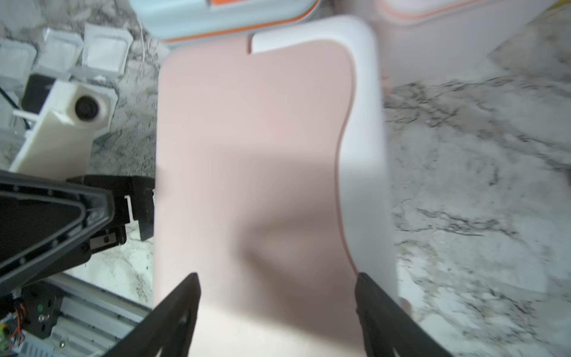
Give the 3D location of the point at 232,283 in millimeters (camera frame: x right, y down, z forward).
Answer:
(-28, 64, 124)

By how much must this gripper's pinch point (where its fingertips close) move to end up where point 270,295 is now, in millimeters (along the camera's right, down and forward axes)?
(-5, 17, 23)

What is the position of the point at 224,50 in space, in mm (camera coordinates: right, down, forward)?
(-36, -78, 135)

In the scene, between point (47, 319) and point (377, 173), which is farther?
point (47, 319)

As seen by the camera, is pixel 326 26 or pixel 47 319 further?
pixel 47 319

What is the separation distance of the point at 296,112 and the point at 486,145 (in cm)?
26.8

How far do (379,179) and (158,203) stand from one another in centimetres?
14.2

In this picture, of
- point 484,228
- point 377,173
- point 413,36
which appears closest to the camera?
point 377,173

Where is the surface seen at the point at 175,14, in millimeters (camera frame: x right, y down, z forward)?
(-80, -116, 155)

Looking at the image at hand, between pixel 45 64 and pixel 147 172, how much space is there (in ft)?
1.057

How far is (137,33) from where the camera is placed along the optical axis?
0.358m

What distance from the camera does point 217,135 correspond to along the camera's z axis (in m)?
0.129

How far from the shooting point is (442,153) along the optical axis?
0.246 m

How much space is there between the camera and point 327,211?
114 millimetres

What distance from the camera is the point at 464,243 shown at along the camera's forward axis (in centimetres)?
23.2

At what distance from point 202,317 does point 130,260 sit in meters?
0.264

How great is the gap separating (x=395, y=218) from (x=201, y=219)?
0.231 m

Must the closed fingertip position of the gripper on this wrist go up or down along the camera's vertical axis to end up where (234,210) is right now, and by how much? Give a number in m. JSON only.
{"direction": "up", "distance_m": 0.029}

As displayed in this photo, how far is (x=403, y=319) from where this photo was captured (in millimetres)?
69

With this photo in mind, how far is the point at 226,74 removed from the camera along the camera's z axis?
132mm

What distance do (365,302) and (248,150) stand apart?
0.095m

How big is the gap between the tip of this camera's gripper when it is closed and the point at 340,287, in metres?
0.038

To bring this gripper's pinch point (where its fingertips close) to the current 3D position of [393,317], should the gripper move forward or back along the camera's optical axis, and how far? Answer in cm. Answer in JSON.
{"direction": "back", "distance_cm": 2.3}

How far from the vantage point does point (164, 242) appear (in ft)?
0.443

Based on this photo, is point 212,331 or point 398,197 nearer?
point 212,331

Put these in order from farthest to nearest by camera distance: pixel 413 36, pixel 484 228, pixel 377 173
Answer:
pixel 484 228 → pixel 413 36 → pixel 377 173

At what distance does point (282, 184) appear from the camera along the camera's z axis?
0.119 m
